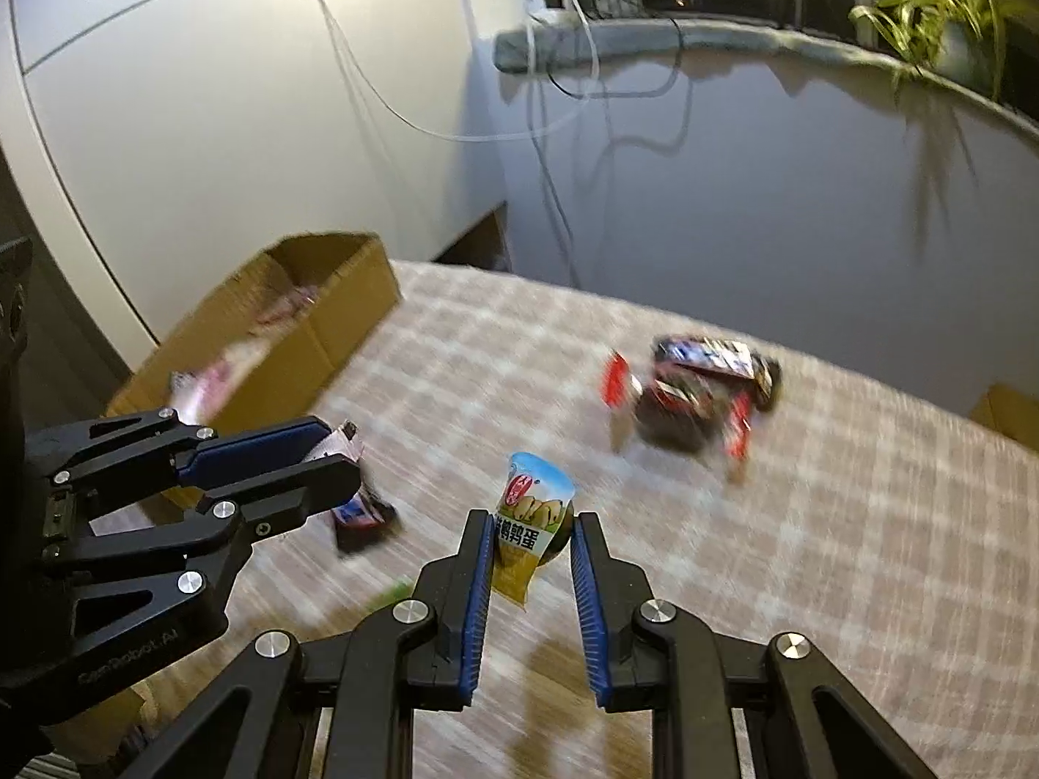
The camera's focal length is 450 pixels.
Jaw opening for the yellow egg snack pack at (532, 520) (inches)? 0.8 in
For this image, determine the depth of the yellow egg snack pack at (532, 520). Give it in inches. 4.5 in
